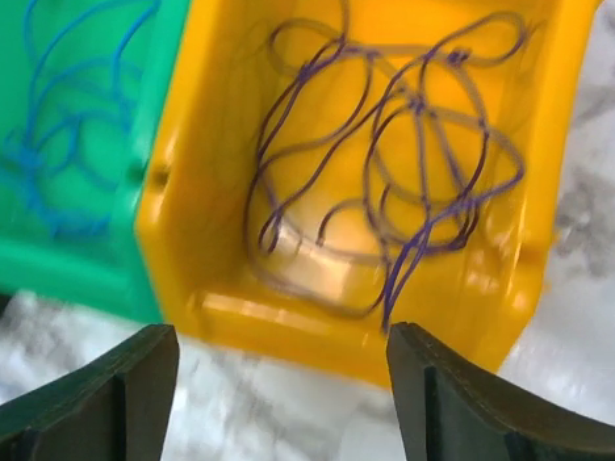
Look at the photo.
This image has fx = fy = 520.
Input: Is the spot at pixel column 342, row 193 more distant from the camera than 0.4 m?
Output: no
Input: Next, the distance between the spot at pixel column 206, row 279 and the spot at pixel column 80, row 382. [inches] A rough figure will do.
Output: 4
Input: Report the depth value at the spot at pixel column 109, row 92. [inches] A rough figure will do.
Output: 10
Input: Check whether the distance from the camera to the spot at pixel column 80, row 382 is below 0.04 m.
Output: no
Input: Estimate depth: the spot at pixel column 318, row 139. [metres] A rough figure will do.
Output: 0.23
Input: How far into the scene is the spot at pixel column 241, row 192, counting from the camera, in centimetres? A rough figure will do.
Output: 22
